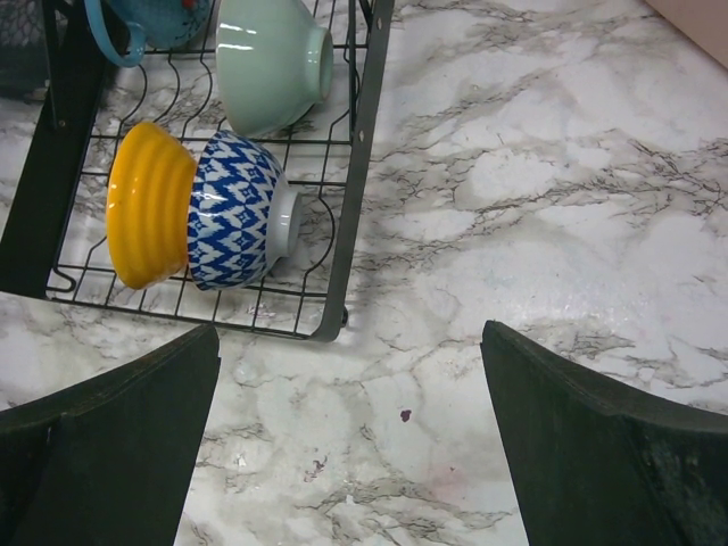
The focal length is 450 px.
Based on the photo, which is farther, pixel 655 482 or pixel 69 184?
pixel 69 184

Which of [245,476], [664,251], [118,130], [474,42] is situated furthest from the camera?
[118,130]

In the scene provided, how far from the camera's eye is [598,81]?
353mm

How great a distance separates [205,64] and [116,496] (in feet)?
1.46

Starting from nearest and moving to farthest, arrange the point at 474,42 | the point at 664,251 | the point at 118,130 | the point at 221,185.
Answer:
the point at 221,185
the point at 664,251
the point at 474,42
the point at 118,130

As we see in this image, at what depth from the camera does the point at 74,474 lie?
7.7cm

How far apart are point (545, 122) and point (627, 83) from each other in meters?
0.07

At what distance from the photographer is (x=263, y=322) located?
0.38 metres

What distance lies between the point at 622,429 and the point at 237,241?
25.0cm

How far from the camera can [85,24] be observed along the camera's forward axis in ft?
1.33

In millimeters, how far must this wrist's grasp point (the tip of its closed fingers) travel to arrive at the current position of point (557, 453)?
75

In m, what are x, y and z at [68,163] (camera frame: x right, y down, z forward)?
(-0.274, -0.103, 0.406)

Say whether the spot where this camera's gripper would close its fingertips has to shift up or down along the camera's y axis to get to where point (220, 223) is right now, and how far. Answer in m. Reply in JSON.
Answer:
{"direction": "up", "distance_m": 0.052}

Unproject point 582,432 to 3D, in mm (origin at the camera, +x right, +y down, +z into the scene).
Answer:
(39, 29, 81)

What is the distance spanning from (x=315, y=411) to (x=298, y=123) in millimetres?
249

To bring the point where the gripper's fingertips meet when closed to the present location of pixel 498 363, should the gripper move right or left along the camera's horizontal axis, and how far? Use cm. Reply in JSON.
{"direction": "right", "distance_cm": 4.5}

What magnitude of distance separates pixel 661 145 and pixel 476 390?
0.23m

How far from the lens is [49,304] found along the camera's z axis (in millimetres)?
430

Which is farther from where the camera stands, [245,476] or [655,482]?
[245,476]

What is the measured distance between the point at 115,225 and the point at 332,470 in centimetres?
23.4

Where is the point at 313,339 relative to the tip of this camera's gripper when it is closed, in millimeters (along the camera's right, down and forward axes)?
(-31, 24, 158)

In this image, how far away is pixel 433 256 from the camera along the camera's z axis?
1.168 ft

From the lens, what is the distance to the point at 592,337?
320 mm

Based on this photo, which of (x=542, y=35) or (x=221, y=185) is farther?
(x=542, y=35)

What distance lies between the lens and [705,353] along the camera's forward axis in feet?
0.99

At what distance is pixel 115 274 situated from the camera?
413 millimetres

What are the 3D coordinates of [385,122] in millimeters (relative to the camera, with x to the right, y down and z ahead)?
(16, -133, 387)
